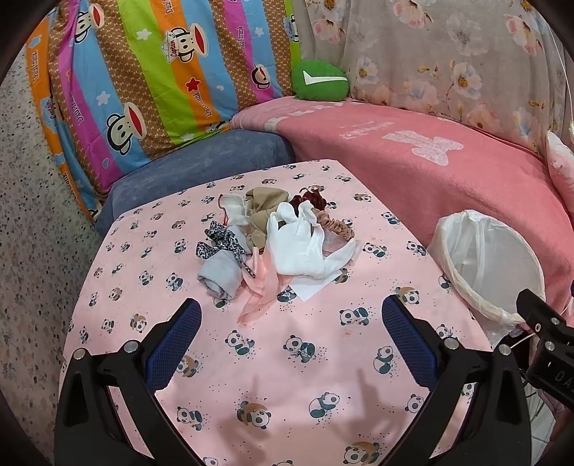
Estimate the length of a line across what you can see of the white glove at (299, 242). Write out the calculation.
True span ≈ 11.1 cm
Edge pixels: (269, 217), (334, 271)
Apparent span = √((334 − 269)² + (271 − 217)²) = 85 px
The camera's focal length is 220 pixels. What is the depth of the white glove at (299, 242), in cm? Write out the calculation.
Depth = focal length × true span ÷ apparent span = 220 × 11.1 ÷ 85 = 28.7 cm
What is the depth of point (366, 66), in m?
0.900
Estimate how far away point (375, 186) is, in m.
0.574
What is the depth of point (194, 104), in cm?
81.1
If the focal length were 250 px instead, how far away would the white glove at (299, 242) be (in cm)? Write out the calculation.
Depth = focal length × true span ÷ apparent span = 250 × 11.1 ÷ 85 = 32.6 cm
